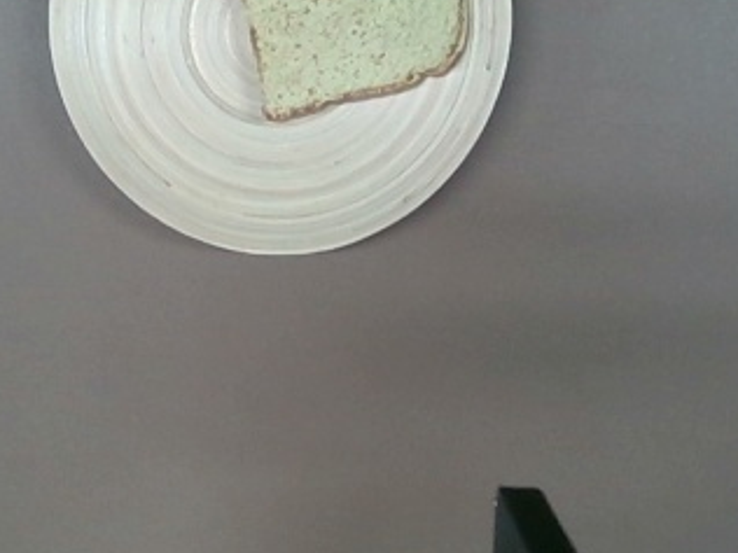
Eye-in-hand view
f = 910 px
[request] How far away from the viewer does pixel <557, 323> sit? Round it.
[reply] 68 cm.
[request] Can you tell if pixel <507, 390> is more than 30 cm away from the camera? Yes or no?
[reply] Yes.
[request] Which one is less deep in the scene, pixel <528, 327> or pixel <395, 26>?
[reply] Pixel <395, 26>.
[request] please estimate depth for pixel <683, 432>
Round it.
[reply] 70 cm.
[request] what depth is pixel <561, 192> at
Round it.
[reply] 66 cm.
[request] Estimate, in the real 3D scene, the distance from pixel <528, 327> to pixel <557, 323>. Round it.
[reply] 2 cm.
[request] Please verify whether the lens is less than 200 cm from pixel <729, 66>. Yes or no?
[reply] Yes.
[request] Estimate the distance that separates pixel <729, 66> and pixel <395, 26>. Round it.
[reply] 24 cm.
